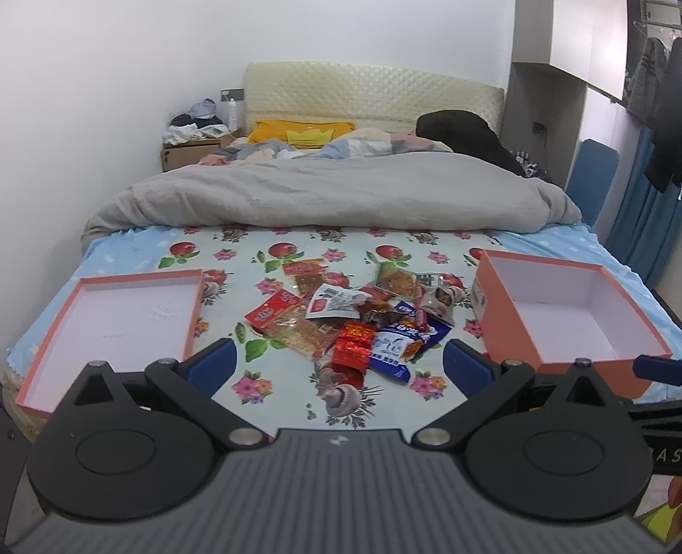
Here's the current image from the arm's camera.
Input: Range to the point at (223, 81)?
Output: 1.91 m.
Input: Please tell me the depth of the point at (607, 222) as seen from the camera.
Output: 1.93 m.
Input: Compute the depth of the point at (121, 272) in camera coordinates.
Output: 0.63 m.
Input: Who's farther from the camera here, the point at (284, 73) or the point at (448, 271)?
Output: The point at (284, 73).
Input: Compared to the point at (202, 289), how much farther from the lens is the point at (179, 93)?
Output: 1.18 m.
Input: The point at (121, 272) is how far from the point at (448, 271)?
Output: 0.78 m.
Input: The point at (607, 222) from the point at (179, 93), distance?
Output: 3.45 m.
